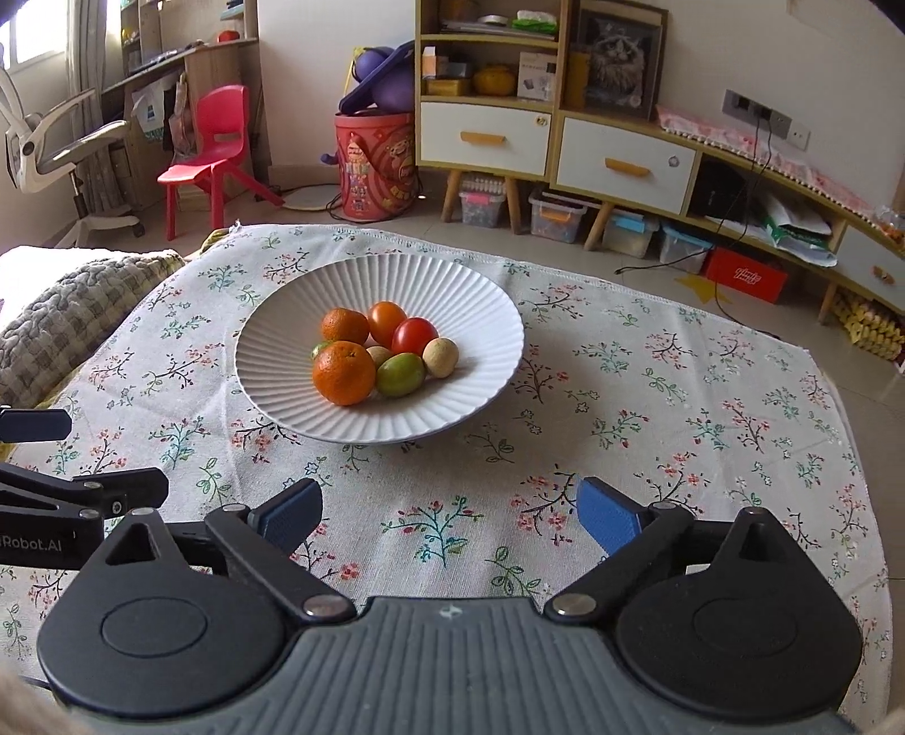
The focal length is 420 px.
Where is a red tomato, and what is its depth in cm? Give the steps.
Position in the image: (414, 335)
Edges: (399, 325), (424, 348)
Span in the image = sqrt((424 - 399)^2 + (348 - 325)^2) = 34 px
Physical span: about 2.5 cm
Distance from the camera = focal length * physical span / span in the image = 420 * 2.5 / 34 = 30.9 cm
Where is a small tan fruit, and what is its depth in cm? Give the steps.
Position in the image: (440, 358)
Edges: (434, 338), (449, 375)
Span in the image = sqrt((449 - 434)^2 + (375 - 338)^2) = 40 px
Physical span: about 2.7 cm
Distance from the camera = focal length * physical span / span in the image = 420 * 2.7 / 40 = 28.4 cm
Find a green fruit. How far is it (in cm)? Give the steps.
Position in the image: (400, 375)
Edges: (376, 383), (425, 367)
Span in the image = sqrt((425 - 376)^2 + (383 - 367)^2) = 52 px
Physical span: about 3.4 cm
Distance from the camera = focal length * physical span / span in the image = 420 * 3.4 / 52 = 27.5 cm
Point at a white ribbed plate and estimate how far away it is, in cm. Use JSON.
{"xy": [453, 294], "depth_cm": 34.5}
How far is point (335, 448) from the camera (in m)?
0.268
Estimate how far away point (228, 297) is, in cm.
38.3
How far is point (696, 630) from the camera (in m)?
0.044
